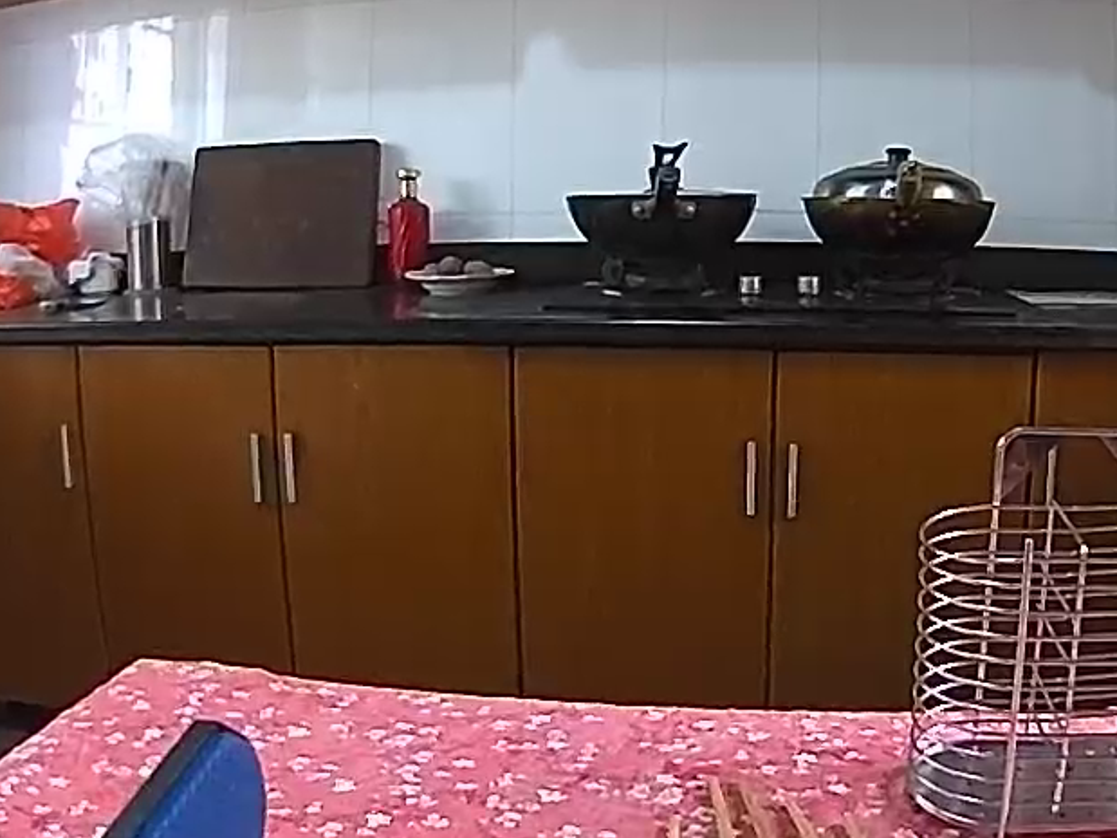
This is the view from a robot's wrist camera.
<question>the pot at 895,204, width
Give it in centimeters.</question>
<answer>18 centimeters</answer>
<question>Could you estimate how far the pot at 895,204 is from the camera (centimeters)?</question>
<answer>173 centimeters</answer>
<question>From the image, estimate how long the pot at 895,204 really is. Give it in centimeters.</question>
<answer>31 centimeters</answer>
